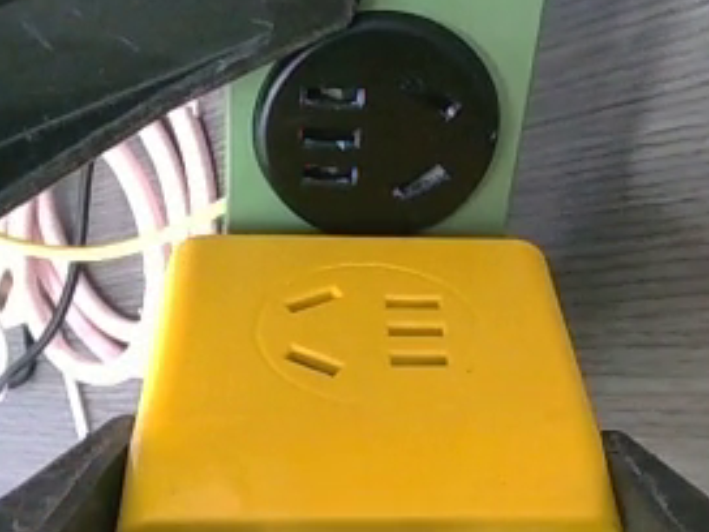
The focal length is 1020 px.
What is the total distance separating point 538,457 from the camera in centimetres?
11.8

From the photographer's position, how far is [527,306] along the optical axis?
0.142 m

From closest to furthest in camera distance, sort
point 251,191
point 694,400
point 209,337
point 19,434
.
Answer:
point 209,337 < point 251,191 < point 694,400 < point 19,434

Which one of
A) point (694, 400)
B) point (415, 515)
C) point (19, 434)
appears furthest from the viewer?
point (19, 434)

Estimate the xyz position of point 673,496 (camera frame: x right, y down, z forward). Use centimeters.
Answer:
(3.5, 2.5, 11.0)

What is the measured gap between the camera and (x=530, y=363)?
0.132m

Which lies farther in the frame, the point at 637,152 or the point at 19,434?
the point at 19,434

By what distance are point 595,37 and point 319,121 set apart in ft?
0.208

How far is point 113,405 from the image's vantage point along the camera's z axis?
353mm

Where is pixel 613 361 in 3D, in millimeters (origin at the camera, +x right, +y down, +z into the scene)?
(50, 18, 192)

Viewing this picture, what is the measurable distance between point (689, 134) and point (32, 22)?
107 millimetres

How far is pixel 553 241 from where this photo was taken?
0.199 m

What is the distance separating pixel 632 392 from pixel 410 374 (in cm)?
7.6

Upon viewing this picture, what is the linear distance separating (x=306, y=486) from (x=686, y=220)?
9.5cm

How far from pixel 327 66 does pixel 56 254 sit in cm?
19.9

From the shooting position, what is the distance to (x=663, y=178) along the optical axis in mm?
178

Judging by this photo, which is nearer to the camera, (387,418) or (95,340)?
(387,418)

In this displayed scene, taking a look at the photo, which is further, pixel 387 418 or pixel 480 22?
pixel 480 22

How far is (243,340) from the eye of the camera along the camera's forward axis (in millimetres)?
134

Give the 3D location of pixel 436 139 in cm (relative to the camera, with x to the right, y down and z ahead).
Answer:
(1.2, -1.8, 15.1)

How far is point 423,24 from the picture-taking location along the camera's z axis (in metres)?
0.144

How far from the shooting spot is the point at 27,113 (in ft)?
0.447
